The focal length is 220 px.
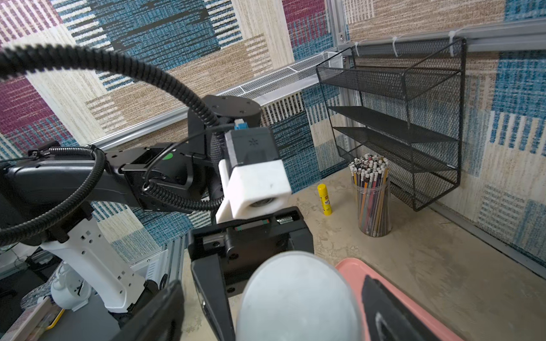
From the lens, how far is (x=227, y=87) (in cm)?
66.1

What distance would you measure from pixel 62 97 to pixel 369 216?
0.835 m

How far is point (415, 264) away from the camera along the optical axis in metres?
0.471

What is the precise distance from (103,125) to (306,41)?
0.646 m

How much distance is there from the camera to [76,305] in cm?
68.1

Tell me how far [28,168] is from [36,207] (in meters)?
0.062

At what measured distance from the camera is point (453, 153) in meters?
0.466

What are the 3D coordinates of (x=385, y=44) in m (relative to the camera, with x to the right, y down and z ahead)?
(0.265, -0.278, 0.510)

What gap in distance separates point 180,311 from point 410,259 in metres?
0.536

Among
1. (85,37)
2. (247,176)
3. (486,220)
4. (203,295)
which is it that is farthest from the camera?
(85,37)

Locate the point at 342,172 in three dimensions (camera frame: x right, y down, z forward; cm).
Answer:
(26.3, 0.6, 82.1)

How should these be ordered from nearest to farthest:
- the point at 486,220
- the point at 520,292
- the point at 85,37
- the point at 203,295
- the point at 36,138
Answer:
the point at 203,295
the point at 520,292
the point at 486,220
the point at 85,37
the point at 36,138

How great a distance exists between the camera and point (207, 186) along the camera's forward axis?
0.256 metres

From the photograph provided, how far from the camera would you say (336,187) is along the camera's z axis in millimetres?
760

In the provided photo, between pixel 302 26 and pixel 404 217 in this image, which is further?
pixel 302 26

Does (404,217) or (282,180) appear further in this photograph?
(404,217)

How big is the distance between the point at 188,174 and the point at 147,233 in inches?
26.56

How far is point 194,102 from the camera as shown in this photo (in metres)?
0.139

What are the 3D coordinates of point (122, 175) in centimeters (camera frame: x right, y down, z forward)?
(-17.7, 0.5, 25.4)

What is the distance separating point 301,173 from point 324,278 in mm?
778

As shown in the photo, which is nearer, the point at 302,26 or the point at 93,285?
the point at 93,285

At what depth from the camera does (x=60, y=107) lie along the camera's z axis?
1.875 ft

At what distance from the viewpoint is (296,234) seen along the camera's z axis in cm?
19.0
